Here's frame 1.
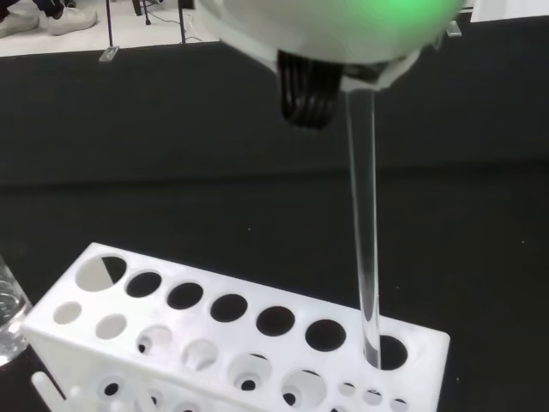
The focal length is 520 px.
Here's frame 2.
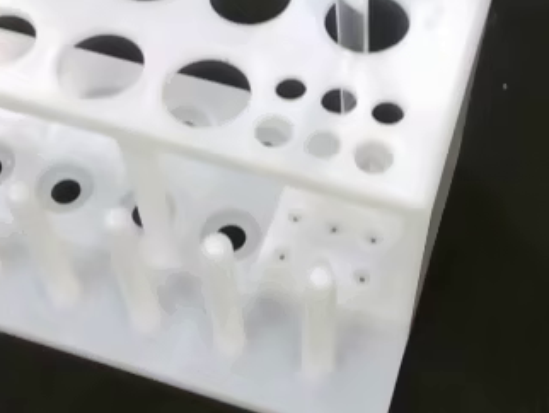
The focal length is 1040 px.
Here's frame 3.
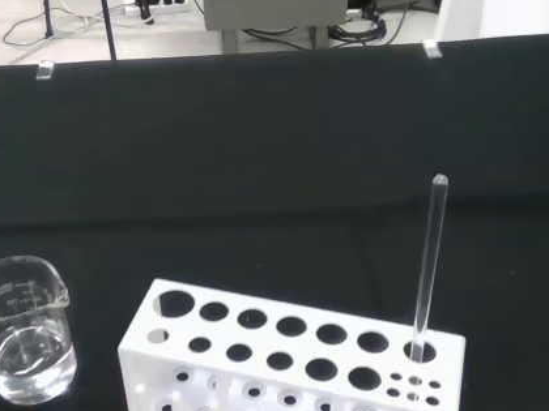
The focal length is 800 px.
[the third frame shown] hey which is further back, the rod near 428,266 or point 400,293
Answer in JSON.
{"answer": "point 400,293"}
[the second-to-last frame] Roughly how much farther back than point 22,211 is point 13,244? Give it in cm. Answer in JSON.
{"answer_cm": 6.0}
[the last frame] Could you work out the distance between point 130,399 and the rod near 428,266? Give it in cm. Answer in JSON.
{"answer_cm": 24.0}
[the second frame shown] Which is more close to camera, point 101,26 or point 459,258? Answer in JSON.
{"answer": "point 101,26"}
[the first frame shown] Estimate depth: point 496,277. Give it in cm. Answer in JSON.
{"answer_cm": 40.5}
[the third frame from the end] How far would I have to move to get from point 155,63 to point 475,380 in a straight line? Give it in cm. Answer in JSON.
{"answer_cm": 59.1}
